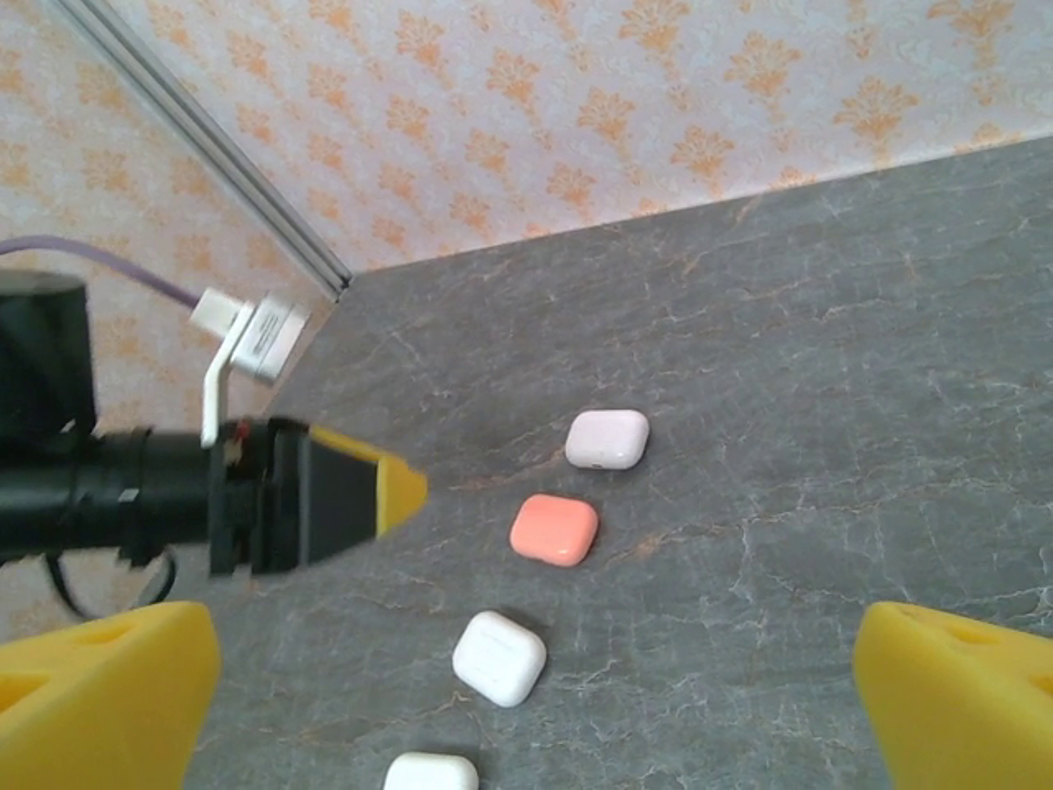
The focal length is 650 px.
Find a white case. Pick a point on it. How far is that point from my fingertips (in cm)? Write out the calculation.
Where the fingertips would meet: pixel (535, 631), depth ~ 9.3 cm
White case: pixel (499, 657), depth ~ 38.1 cm
Ahead = object depth - fingertip depth = 38.1 - 9.3 = 28.8 cm
Right of the fingertips ~ -2.0 cm
Down from the fingertips ~ 12.4 cm
Distance = sqrt(ahead**2 + right**2 + down**2) = sqrt(28.8**2 + (-2.0)**2 + 12.4**2) = 31.4 cm
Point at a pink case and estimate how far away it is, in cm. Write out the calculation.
Pixel: (553, 530)
Opposite edges: (545, 560), (563, 497)
Apparent span = sqrt((563 - 545)**2 + (560 - 497)**2) = 66 px
True span ~ 4.3 cm
Distance from the camera = focal length * true span / apparent span = 650 * 4.3 / 66 = 42.3 cm
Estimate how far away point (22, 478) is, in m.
0.264
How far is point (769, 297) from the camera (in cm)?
48.3
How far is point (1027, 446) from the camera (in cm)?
32.7
